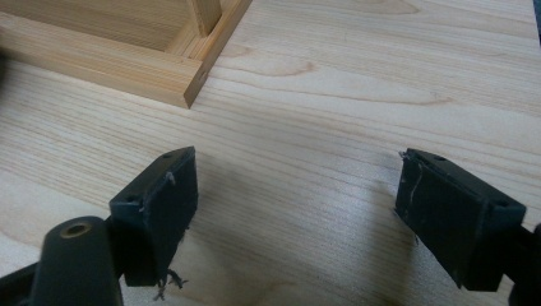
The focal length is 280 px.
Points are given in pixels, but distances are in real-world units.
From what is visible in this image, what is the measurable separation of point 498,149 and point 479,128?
1.2cm

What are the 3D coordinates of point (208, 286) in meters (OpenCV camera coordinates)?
(-0.020, 0.044, 0.091)

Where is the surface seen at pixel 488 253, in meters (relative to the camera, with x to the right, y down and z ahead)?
(0.049, 0.023, 0.062)

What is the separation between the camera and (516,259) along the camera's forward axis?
0.06 m

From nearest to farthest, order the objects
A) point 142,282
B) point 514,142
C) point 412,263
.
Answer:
1. point 142,282
2. point 412,263
3. point 514,142

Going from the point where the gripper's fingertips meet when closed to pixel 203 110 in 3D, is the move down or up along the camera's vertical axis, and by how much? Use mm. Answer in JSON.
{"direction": "up", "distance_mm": 26}

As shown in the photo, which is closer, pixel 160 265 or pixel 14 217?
pixel 160 265

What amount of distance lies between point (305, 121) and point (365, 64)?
47 millimetres

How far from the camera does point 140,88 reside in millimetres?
123

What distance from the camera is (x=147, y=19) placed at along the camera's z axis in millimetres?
146

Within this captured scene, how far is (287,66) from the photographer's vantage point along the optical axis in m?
0.14

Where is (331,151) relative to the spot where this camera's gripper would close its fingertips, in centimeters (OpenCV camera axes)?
(1.6, -0.7, 0.2)

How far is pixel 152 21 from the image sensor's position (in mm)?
146

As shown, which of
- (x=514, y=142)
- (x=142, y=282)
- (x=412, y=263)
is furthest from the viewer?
(x=514, y=142)

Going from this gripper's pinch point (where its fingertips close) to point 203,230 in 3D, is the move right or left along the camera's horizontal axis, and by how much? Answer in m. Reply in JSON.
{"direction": "left", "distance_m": 0.033}

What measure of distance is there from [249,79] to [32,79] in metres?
0.11

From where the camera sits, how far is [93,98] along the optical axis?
0.13m

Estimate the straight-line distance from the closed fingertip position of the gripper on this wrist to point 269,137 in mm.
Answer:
17

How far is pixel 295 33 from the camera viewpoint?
148 mm

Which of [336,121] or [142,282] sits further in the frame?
[336,121]

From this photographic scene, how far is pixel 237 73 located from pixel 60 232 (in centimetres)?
9.9

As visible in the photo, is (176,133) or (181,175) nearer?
(181,175)

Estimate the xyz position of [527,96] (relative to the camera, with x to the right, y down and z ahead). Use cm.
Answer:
(12.0, -2.6, 12.8)

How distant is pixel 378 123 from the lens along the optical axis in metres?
0.12

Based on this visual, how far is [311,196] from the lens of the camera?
10.5cm

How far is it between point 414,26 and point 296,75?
0.08m

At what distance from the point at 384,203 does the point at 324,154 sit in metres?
0.03
